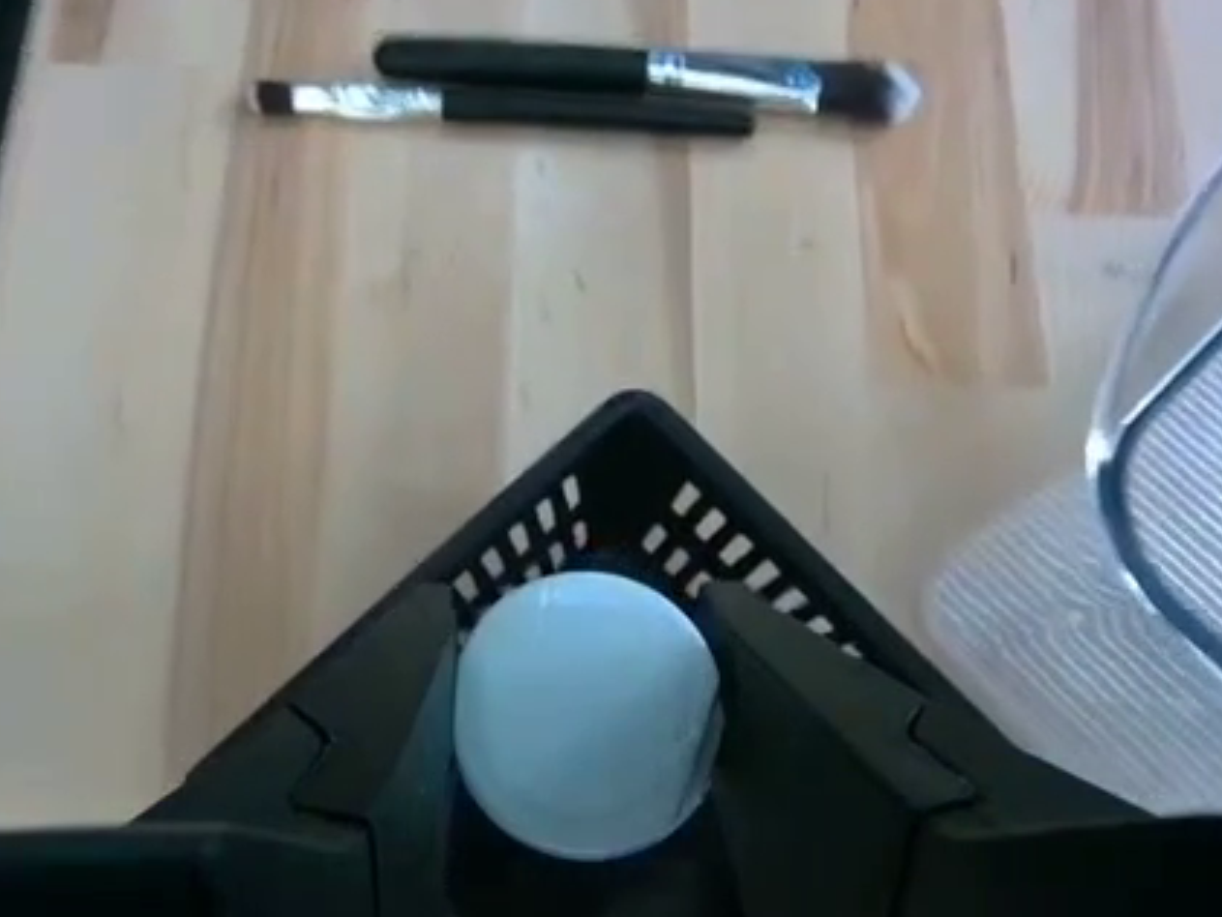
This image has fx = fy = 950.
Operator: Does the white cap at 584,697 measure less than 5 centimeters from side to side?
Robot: yes
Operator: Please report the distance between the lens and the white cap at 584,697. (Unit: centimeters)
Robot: 8.9
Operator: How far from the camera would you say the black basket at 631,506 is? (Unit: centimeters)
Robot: 19.9
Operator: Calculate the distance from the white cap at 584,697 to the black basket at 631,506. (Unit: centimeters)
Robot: 11.3
